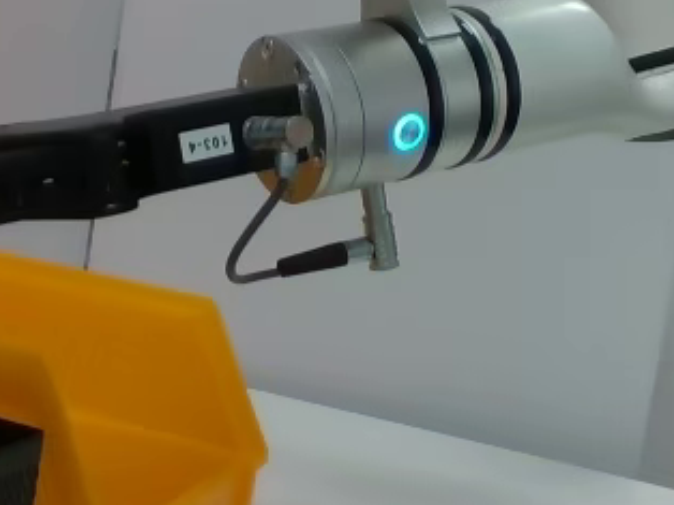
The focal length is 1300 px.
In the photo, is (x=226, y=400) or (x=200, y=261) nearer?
(x=226, y=400)

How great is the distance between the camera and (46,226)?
0.869 m

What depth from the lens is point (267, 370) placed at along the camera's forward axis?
2.973 feet

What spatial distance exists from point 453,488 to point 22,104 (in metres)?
0.350

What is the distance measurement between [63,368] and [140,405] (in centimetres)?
3.8

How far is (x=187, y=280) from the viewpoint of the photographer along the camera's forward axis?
90.9 centimetres

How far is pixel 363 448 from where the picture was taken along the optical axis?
0.793m

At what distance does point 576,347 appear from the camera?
0.859 metres

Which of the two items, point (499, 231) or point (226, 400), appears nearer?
point (226, 400)

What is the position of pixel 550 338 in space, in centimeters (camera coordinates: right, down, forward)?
(14.1, 5.7, 86.2)

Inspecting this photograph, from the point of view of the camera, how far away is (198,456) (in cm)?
54.4

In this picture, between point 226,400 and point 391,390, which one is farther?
point 391,390

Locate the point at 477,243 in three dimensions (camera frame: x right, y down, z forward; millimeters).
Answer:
(93, -6, 864)

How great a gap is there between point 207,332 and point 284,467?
0.208m

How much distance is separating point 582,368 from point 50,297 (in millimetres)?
415

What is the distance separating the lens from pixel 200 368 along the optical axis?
0.548 m

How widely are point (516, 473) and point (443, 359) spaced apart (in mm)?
118

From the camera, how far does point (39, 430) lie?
14.95 inches

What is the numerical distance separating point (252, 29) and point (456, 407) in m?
0.289

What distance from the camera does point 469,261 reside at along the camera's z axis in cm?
86.7

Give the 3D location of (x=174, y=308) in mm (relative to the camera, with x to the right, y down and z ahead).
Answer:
(-68, 23, 548)
